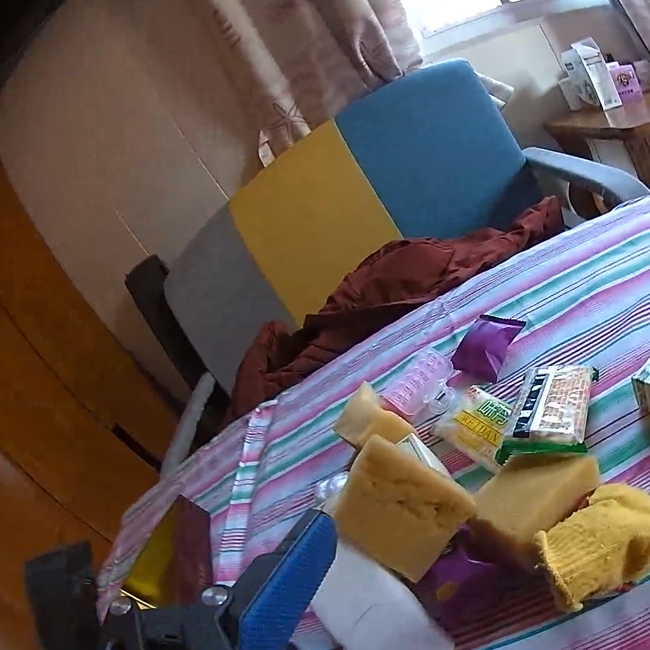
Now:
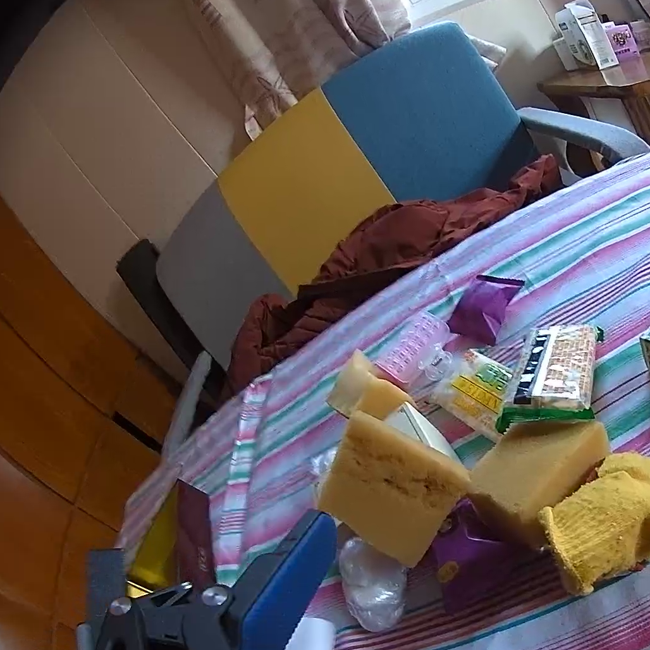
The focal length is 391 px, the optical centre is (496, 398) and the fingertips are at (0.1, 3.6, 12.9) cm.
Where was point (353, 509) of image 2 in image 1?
[366, 527]
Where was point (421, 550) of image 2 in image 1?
[425, 567]
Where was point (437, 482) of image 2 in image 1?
[448, 504]
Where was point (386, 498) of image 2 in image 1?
[398, 518]
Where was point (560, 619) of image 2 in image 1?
[551, 638]
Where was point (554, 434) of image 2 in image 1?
[549, 466]
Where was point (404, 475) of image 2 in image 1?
[417, 497]
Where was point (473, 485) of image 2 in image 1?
[479, 509]
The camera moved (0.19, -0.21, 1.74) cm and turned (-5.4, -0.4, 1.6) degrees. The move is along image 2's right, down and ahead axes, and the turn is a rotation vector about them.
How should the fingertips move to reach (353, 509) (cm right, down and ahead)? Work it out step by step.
Same point in image 1: (366, 527)
Lens distortion: too large to triangulate
Depth ≈ 18.7 cm
Right of the camera ≈ -7.4 cm
Down from the camera ≈ 5.7 cm
Offset = (right, down, depth) - fingertips = (-7.4, 5.7, 18.7) - (0.1, 3.6, 12.9) = (-7.5, 2.1, 5.8) cm
Would closing now pinch that exact spot? no
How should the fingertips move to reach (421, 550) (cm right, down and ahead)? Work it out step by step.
Same point in image 1: (425, 567)
Lens distortion: too large to triangulate
Depth ≈ 19.4 cm
Right of the camera ≈ -4.0 cm
Down from the camera ≈ 8.0 cm
Offset = (right, down, depth) - fingertips = (-4.0, 8.0, 19.4) - (0.1, 3.6, 12.9) = (-4.1, 4.4, 6.5) cm
Would closing now pinch that exact spot? no
